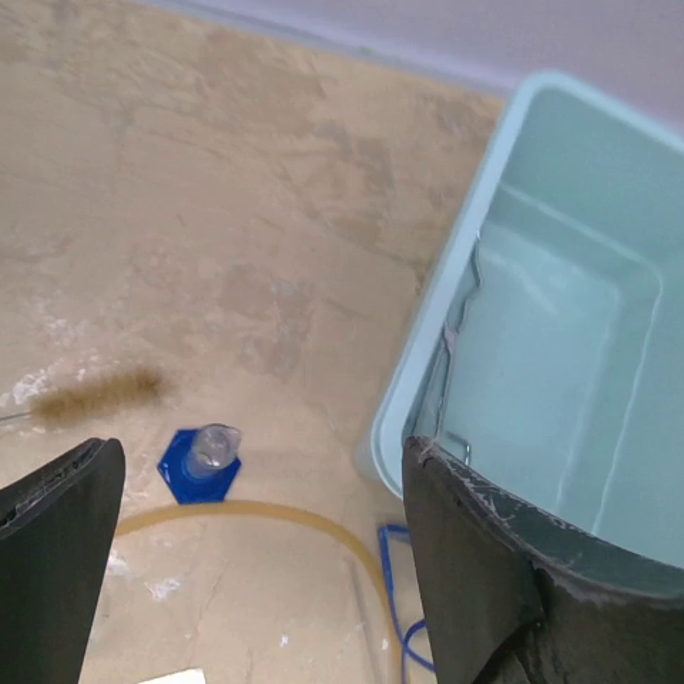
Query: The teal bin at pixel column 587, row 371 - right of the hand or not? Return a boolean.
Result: True
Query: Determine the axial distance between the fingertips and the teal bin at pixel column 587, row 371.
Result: 0.242 m
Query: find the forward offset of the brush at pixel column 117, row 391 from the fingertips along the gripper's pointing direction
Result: 0.188 m
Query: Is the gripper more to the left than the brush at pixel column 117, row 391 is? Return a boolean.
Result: False
